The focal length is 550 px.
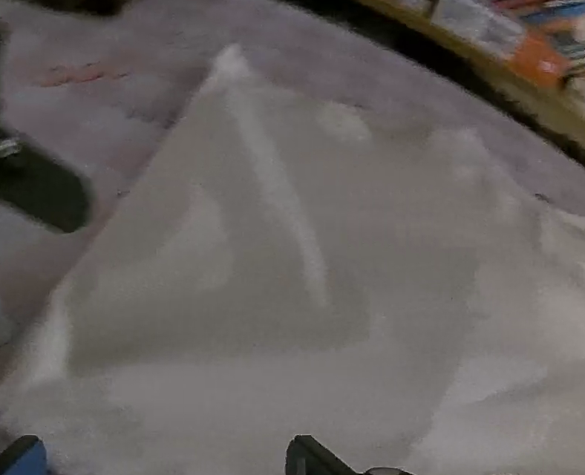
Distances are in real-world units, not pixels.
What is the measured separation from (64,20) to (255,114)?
167 millimetres

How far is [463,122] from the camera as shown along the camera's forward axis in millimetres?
460

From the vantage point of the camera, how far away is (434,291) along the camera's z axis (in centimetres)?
30.0

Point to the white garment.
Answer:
[329, 303]

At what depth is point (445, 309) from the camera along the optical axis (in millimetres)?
293

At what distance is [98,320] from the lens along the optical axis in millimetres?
216

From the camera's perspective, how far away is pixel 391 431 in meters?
0.230

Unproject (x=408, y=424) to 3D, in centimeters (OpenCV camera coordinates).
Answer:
(5.5, 8.1, 23.6)

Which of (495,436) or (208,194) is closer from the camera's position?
(495,436)

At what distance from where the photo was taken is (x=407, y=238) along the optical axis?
0.321 metres

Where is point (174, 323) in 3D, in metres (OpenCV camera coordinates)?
(-0.049, 0.036, 0.229)

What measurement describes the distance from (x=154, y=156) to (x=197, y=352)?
122mm

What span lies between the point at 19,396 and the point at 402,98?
371 millimetres

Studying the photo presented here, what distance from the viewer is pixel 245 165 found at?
31.5 centimetres

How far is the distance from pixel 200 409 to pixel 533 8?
528 millimetres

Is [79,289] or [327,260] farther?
[327,260]

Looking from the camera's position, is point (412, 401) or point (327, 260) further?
point (327, 260)

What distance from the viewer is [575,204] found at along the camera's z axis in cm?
45.0
